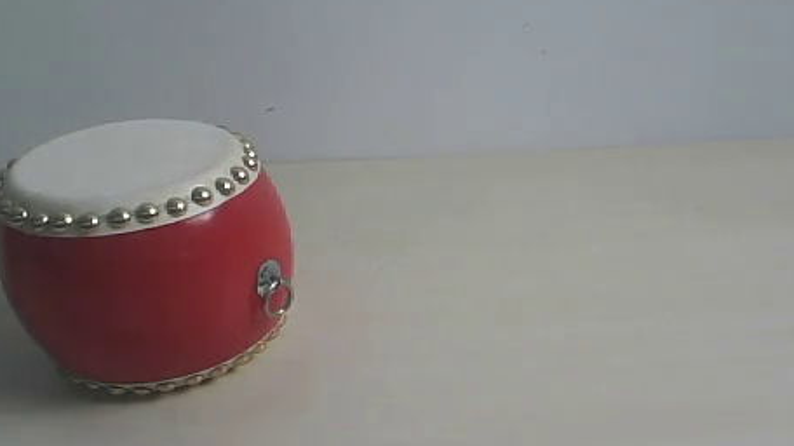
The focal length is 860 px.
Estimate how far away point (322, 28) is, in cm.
62.8
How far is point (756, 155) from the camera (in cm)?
67.8
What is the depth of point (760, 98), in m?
0.686
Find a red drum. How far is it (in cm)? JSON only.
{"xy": [141, 234], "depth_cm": 38.3}
